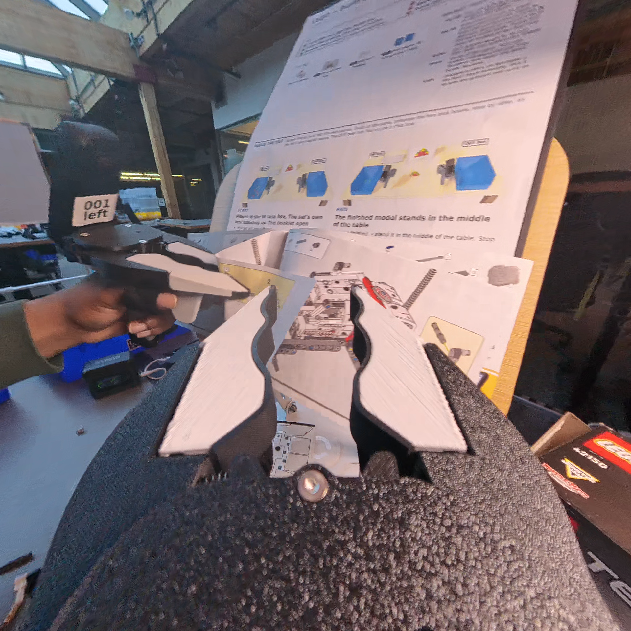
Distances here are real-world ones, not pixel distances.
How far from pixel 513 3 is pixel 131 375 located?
0.656 m

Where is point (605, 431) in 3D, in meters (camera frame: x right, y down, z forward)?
(0.220, 0.087, 0.200)

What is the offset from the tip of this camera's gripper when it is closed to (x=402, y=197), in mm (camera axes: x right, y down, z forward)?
(67, -77, 52)

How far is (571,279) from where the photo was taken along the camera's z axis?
1.320 metres

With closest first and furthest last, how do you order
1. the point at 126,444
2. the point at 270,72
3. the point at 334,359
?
the point at 126,444
the point at 334,359
the point at 270,72

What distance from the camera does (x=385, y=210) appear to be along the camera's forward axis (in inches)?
8.35

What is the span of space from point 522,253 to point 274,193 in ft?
0.765

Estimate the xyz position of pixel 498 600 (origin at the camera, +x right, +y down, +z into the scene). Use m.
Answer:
(0.027, 0.042, 0.039)

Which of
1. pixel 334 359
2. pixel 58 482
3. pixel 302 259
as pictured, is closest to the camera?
pixel 334 359

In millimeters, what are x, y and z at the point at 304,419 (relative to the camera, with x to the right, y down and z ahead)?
(-16, 155, 395)

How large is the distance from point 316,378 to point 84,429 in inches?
16.65

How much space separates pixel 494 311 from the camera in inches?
6.34

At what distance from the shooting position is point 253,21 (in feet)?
12.049

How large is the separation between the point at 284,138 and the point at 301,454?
0.379 meters

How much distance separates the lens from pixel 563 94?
0.161m

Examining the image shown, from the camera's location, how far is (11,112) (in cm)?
468.8

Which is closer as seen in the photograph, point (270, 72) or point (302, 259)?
point (302, 259)

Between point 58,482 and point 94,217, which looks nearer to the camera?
point 94,217

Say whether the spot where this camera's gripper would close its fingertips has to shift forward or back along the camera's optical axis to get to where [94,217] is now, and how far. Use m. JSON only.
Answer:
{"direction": "forward", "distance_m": 0.090}

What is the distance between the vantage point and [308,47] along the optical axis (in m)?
0.328

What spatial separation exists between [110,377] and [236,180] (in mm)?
408

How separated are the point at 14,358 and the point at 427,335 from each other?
348 millimetres

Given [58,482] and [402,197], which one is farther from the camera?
[58,482]

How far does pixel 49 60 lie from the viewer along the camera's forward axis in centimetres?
357.9

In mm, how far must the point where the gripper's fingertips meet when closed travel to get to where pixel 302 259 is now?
86

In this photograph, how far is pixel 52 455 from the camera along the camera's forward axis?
0.366 metres

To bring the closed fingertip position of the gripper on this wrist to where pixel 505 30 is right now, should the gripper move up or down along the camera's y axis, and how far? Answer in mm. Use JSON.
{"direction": "up", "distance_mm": 189}
